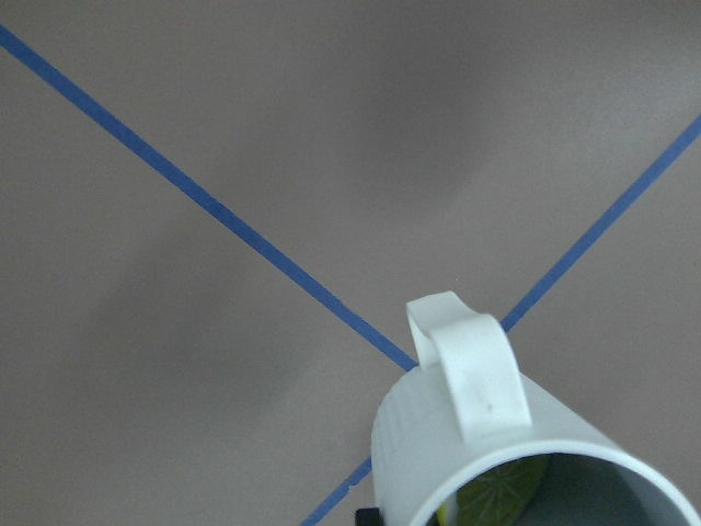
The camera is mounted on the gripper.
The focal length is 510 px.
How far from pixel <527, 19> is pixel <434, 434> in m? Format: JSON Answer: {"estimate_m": 0.271}
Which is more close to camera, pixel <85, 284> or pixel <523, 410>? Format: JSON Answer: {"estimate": "pixel <523, 410>"}
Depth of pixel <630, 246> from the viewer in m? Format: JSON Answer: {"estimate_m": 0.351}
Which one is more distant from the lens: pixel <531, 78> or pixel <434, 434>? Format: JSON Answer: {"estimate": "pixel <531, 78>"}
